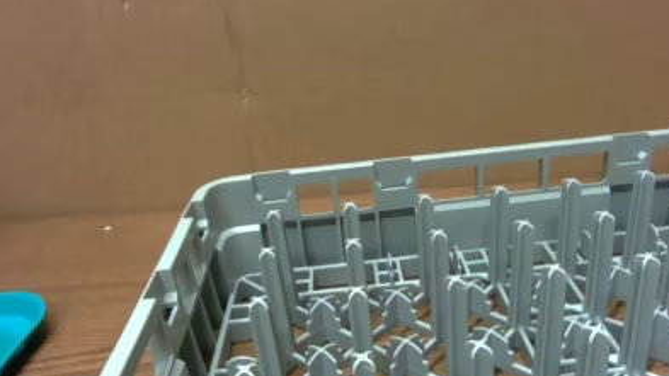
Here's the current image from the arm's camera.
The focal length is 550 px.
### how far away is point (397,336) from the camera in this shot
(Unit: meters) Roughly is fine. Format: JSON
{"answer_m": 0.39}

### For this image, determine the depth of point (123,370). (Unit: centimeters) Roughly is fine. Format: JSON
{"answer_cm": 24}

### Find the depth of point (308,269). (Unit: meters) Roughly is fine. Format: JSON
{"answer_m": 0.45}

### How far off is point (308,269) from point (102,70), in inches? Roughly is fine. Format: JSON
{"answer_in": 13}

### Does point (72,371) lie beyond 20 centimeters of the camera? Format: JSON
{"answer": true}

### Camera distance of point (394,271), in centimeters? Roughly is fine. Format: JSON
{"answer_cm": 44}

